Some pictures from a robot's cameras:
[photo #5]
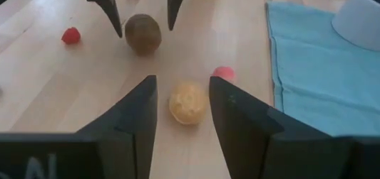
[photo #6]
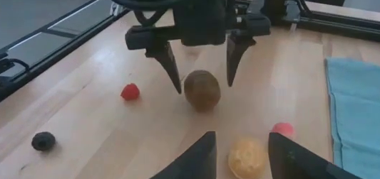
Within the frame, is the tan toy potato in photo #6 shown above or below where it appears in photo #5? Below
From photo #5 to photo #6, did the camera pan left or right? Left
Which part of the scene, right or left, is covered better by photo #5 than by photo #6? Right
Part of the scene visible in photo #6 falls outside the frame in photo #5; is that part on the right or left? Left
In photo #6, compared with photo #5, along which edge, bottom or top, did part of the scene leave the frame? Bottom
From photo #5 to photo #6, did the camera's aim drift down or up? Up
